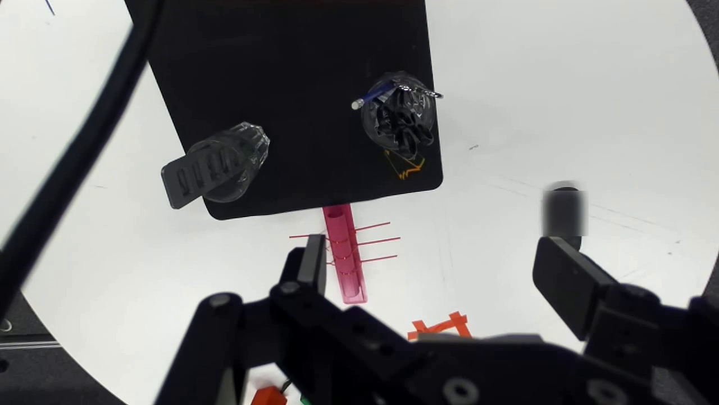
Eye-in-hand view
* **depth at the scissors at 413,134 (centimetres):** 40
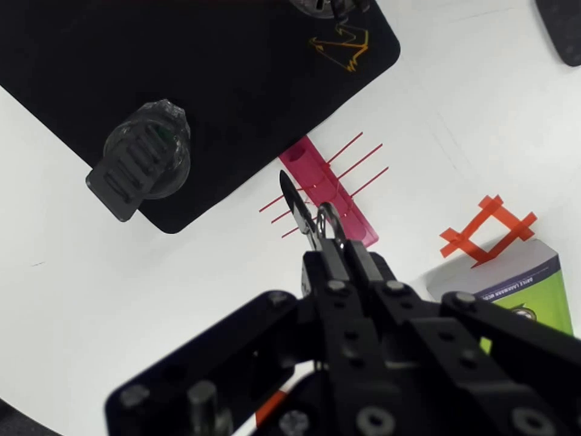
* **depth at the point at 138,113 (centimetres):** 41
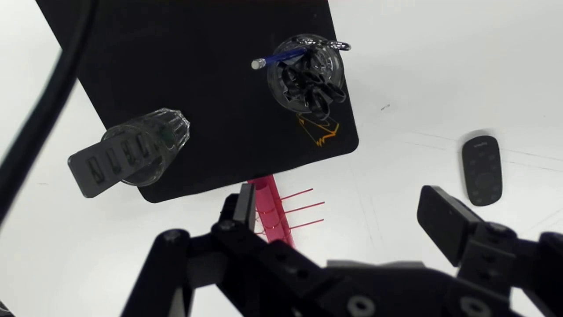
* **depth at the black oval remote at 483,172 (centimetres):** 46
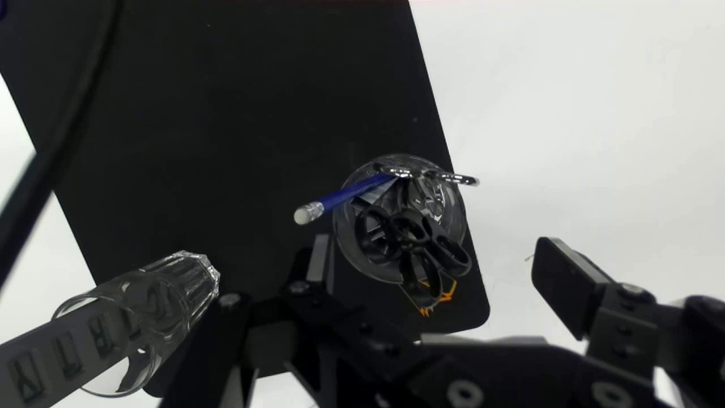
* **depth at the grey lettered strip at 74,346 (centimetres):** 27
